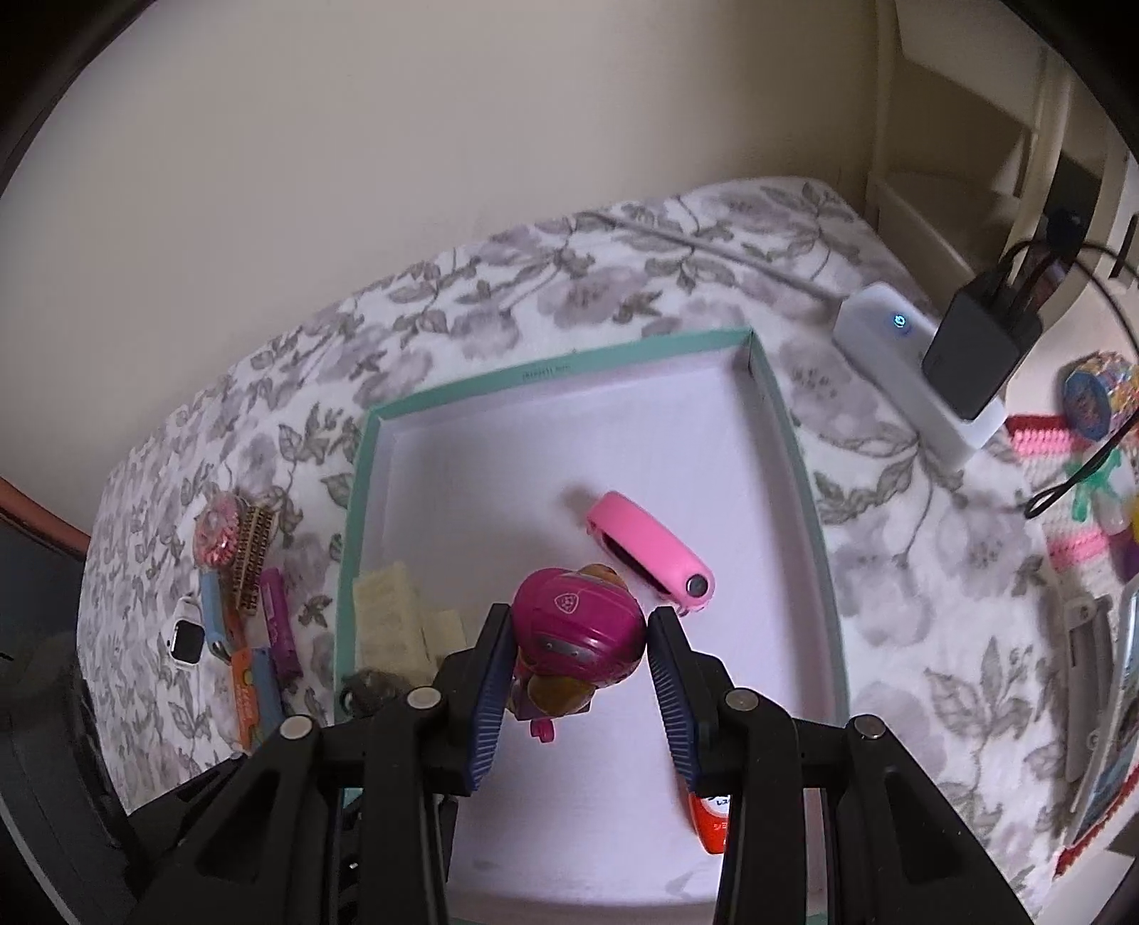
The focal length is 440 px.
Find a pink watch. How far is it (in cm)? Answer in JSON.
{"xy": [626, 531], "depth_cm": 15.8}
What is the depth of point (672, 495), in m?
0.211
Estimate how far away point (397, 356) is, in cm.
30.8
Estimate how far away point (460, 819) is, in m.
0.172
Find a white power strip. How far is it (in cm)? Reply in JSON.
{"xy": [883, 335], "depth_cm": 18.8}
